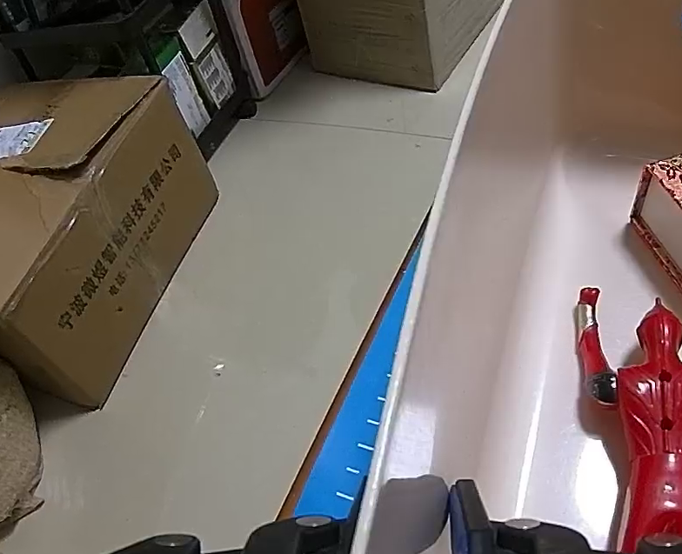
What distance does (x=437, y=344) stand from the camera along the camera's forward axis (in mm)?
129

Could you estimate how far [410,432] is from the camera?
0.11 metres

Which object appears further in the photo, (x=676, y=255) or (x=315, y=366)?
(x=315, y=366)

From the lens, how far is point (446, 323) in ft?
0.44

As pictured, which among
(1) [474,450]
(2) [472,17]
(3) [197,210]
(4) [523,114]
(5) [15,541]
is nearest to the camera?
(1) [474,450]

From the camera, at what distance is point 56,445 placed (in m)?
0.80

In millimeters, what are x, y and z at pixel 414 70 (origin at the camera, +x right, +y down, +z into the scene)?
(115, -346, 1037)

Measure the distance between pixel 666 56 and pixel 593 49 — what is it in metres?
0.03

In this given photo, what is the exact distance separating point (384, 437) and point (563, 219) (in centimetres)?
19.4

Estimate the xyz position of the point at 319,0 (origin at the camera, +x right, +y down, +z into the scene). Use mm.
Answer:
(-46, -462, 1015)

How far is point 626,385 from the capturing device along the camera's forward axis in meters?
0.20

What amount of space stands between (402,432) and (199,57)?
0.98 metres

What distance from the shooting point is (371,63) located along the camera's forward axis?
3.522 feet

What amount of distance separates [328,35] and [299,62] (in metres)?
0.12

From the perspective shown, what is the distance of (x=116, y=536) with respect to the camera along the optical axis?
0.71 meters

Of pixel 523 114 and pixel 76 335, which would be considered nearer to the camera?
pixel 523 114

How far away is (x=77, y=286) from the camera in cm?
74.5

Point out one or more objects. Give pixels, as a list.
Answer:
- beige basket (482, 136)
